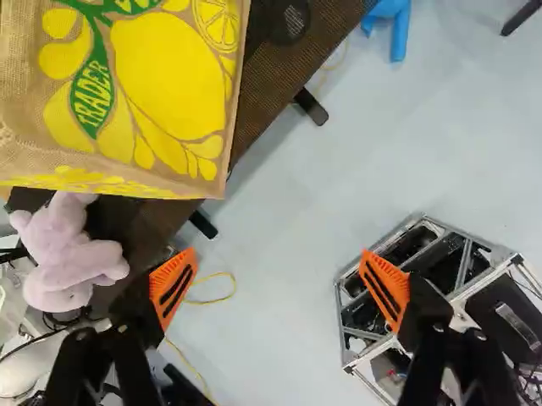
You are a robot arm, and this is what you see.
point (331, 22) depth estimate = 14.1 inches
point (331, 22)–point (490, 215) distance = 43.5 inches
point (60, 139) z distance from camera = 8.0 inches
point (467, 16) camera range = 30.8 inches
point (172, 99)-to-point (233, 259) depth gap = 34.2 inches
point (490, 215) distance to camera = 35.3 inches
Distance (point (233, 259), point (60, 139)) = 41.4 inches
